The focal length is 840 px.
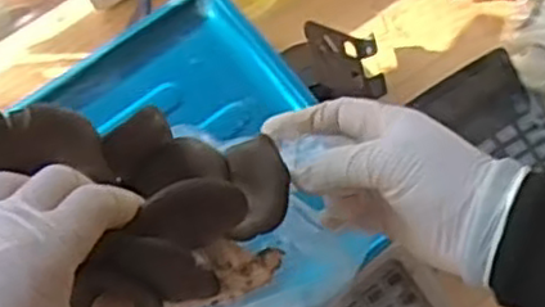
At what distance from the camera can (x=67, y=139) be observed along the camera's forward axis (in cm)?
42.9

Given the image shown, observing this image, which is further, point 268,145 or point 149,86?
point 149,86

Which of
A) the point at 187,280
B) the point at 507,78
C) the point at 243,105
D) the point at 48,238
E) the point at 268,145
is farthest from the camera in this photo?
the point at 507,78

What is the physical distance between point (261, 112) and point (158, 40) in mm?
97

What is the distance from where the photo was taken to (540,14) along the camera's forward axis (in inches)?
25.32

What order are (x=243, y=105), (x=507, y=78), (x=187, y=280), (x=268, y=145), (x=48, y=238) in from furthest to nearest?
(x=507, y=78) > (x=243, y=105) > (x=268, y=145) > (x=187, y=280) > (x=48, y=238)

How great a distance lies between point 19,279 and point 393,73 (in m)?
0.432

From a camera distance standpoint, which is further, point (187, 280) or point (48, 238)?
point (187, 280)

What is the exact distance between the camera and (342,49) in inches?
27.65

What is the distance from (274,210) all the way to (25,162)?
4.93 inches

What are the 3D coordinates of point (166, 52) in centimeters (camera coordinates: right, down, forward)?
(-7.7, -7.6, 63.2)

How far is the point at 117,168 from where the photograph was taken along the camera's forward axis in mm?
466

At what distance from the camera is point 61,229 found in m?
0.374

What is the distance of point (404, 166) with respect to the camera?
1.359ft

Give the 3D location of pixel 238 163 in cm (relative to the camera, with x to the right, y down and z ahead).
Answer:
(-1.7, 0.5, 46.0)

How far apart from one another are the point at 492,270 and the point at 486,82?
302 mm

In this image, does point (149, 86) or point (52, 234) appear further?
point (149, 86)

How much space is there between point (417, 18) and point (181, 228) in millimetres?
398

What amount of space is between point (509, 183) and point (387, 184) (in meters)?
0.061

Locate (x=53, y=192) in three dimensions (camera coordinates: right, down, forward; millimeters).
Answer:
(-97, 17, 392)

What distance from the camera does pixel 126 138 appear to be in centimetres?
46.2

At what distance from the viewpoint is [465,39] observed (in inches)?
29.03

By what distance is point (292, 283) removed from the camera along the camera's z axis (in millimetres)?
522
